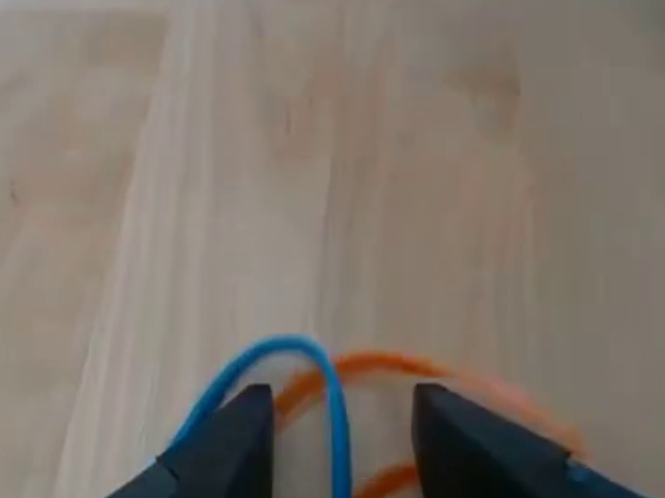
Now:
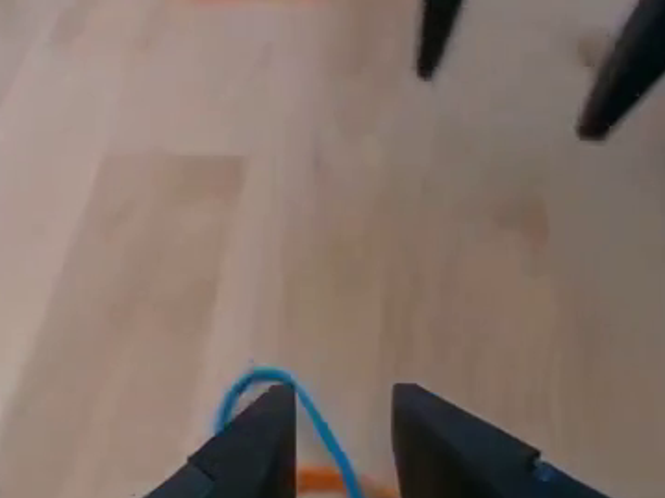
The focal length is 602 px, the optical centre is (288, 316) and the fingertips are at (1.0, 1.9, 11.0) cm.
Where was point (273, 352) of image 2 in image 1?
[198, 249]
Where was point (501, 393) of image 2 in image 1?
[461, 284]
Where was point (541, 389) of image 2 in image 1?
[508, 280]
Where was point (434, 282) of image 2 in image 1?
[386, 159]
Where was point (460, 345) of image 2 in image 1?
[414, 229]
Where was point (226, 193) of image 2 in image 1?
[146, 57]
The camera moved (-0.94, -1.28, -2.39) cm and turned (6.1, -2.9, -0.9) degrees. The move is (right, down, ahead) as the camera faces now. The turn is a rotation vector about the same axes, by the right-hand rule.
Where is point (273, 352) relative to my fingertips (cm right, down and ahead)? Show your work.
In image 1: (198, 249)
Lens distortion: small
Without the rotation = (198, 249) rotated by (-6.1, 2.9, 0.9) degrees = (230, 312)
Disparity in x = 230 - 273 = -43 px
Pixels from centre = 230 - 288 = -58 px
Depth = (focal length × move right - pixels from centre × move ahead) / disparity = (602 × (-0.94) - (-58) × (-2.39)) / (-43) = (-565.88 - 138.62) / (-43) = -704.5 / (-43) = 16.4 cm
Right of the camera = (x - centre x) × depth / focal length = (273 - 288) × 16.4 / 602 = -0.4 cm
Down from the camera = (y - centre y) × depth / focal length = (352 - 316) × 16.4 / 602 = 1.0 cm
Offset = (right, down, depth) - fingertips = (-0.4, 1.0, 16.4) - (1.0, 1.9, 11.0) = (-1.4, -0.9, 5.4) cm
Would the fingertips close on that exact spot? no
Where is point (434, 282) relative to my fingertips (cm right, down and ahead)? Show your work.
In image 1: (386, 159)
Lens distortion: small
Without the rotation = (386, 159) rotated by (-6.1, 2.9, 0.9) degrees = (417, 226)
Disparity in y = 226 - 282 = -56 px
Pixels from centre = 226 - 316 = -90 px
Depth = (focal length × move down - pixels from centre × move ahead) / disparity = (602 × (-1.28) - (-90) × (-2.39)) / (-56) = (-770.56 - 215.1) / (-56) = -985.66 / (-56) = 17.6 cm
Right of the camera = (x - centre x) × depth / focal length = (434 - 288) × 17.6 / 602 = 4.3 cm
Down from the camera = (y - centre y) × depth / focal length = (282 - 316) × 17.6 / 602 = -1.0 cm
Offset = (right, down, depth) - fingertips = (4.3, -1.0, 17.6) - (1.0, 1.9, 11.0) = (3.3, -2.9, 6.6) cm
Would the fingertips close on that exact spot? no
